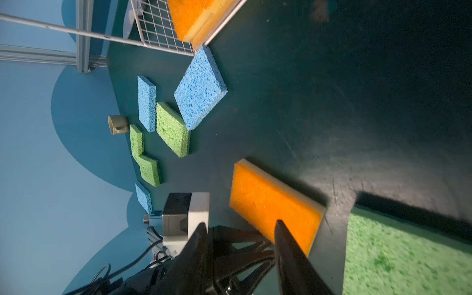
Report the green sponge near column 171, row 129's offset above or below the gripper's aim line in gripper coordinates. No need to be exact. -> Down by 0.06 m
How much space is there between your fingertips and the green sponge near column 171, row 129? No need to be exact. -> 0.30 m
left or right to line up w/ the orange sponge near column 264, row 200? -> Right
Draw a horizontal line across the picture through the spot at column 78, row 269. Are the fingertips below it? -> No
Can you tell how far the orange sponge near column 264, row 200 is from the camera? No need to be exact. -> 0.20 m
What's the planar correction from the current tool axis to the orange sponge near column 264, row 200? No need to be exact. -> Right by 0.04 m, down by 0.07 m
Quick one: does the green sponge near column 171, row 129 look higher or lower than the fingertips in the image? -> Higher
